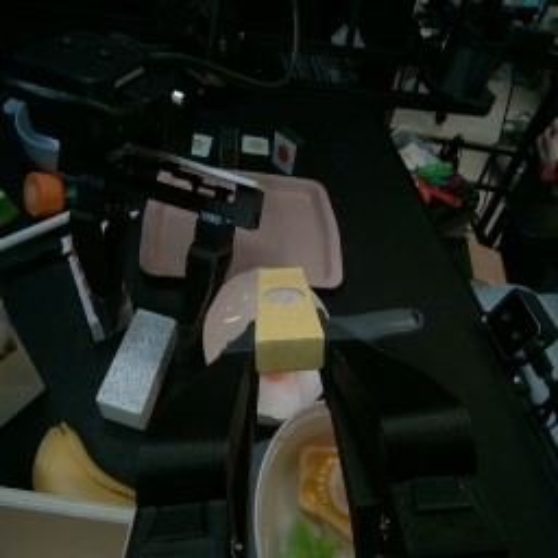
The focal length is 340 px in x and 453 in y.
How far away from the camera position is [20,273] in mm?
324

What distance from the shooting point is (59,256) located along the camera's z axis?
340 millimetres

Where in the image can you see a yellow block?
(284, 321)

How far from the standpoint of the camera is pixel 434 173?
98.0cm

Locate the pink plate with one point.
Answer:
[247, 229]

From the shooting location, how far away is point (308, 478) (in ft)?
0.808

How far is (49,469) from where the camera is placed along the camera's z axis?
0.217 meters

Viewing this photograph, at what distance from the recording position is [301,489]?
243 mm
